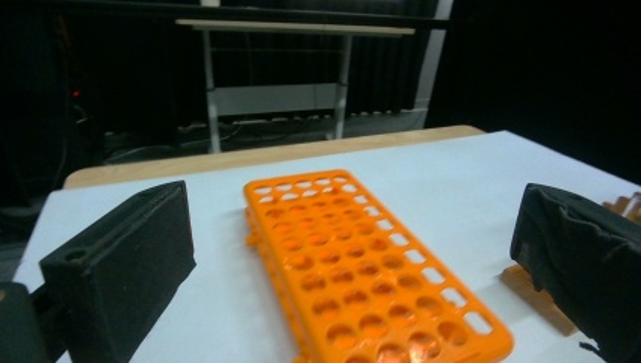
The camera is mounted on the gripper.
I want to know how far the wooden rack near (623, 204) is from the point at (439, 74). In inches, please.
54.7 in
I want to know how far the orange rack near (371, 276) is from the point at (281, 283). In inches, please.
2.7 in
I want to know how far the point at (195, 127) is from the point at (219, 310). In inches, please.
82.1 in
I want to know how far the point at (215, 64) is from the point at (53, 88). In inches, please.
34.0 in
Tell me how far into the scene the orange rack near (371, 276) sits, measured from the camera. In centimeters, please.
25.3 cm
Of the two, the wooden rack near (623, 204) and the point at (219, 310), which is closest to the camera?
the point at (219, 310)
